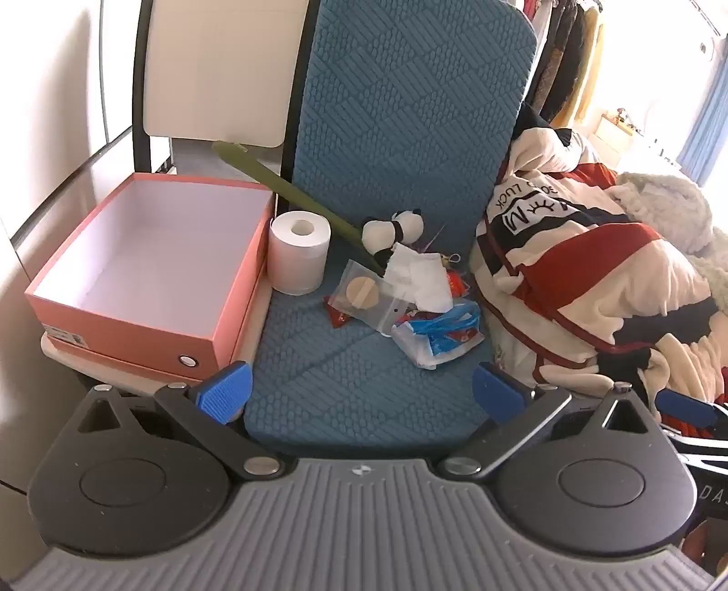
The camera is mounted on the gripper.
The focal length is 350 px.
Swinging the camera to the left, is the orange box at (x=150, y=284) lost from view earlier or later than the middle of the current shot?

Later

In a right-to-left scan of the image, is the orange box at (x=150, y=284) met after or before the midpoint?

After

